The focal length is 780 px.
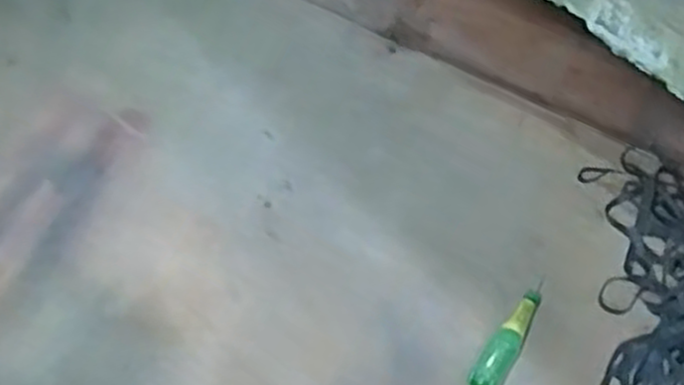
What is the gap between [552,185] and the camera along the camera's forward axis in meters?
1.631

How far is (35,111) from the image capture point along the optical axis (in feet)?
5.502

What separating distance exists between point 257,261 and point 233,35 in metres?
0.559

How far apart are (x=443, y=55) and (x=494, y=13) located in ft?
0.627

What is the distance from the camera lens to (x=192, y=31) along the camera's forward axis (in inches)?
70.97

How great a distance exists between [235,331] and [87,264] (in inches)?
13.62

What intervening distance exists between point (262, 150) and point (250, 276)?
0.924ft

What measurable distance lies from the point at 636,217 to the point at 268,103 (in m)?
0.818

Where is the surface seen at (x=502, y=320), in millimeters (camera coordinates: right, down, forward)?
(305, 240, 1496)

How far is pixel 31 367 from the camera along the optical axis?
1.513 m

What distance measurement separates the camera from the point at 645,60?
4.410ft

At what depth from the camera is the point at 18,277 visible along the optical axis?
5.147 ft

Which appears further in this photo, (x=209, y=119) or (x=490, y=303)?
(x=209, y=119)

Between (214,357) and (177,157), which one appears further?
(177,157)

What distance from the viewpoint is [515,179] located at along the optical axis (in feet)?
5.381

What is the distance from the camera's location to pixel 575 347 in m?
1.490

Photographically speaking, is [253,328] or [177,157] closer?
[253,328]

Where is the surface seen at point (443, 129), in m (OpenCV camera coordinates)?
(0.222, -0.139, 1.696)

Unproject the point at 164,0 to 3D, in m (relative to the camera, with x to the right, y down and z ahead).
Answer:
(-0.424, -0.458, 1.826)

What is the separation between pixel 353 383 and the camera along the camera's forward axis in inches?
58.12

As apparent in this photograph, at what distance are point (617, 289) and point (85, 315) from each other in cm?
104.4
